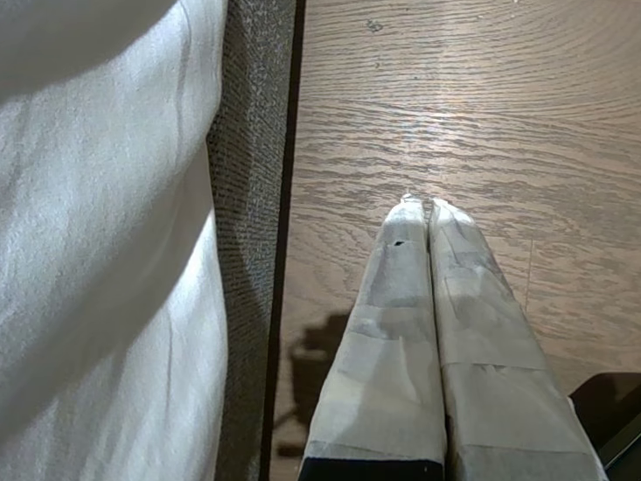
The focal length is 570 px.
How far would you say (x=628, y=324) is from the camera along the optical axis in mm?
571

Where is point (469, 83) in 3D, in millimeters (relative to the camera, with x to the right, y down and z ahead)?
(158, -166, 589)

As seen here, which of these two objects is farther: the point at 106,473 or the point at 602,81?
the point at 602,81

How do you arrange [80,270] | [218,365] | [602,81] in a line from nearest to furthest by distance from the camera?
[80,270] < [218,365] < [602,81]

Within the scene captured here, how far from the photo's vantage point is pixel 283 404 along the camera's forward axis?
24.18 inches

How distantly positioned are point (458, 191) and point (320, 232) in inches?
6.01

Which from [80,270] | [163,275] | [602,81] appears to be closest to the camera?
[80,270]

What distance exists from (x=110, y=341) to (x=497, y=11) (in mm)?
529

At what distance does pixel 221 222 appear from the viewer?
0.32 meters

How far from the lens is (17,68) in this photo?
0.533 feet

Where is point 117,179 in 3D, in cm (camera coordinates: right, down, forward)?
(-6.8, -2.1, 19.9)

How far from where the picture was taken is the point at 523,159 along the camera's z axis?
58.3 centimetres

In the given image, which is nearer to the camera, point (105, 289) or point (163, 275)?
point (105, 289)

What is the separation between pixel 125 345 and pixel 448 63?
0.48m

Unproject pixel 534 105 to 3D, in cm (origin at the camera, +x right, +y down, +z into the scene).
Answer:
(22.7, -14.3, 58.1)

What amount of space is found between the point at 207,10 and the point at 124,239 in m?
0.11

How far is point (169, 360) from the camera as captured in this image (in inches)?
10.29

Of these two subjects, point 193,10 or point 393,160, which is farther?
point 393,160

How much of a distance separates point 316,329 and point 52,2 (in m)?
0.47

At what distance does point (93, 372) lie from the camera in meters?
0.21

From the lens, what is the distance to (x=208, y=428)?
28.8cm

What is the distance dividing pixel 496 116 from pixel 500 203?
0.09 meters

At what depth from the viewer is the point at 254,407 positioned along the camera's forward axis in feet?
1.47
